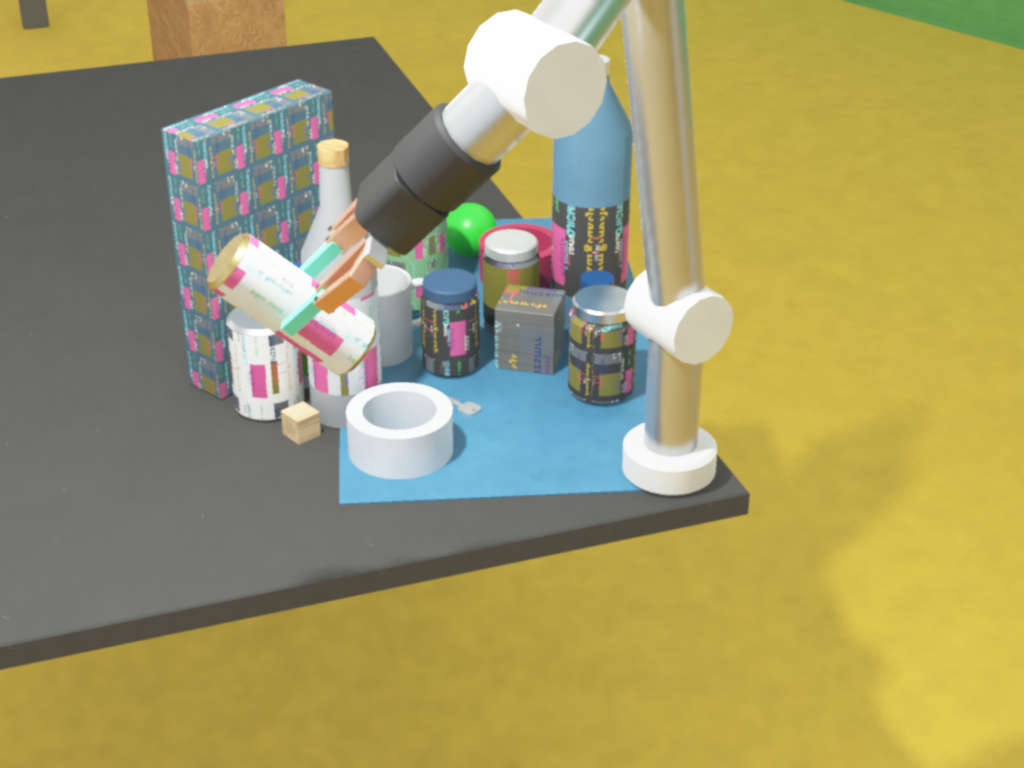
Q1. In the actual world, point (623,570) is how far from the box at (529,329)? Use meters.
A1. 0.98

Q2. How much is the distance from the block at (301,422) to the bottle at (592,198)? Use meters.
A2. 0.41

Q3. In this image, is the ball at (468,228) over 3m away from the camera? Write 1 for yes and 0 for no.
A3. 0

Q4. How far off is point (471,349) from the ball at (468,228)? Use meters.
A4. 0.27

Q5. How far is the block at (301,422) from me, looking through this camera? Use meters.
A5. 1.71

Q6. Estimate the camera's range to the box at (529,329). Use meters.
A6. 1.81

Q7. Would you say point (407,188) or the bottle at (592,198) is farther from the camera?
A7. bottle at (592,198)

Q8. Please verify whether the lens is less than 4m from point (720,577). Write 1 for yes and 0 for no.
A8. 1

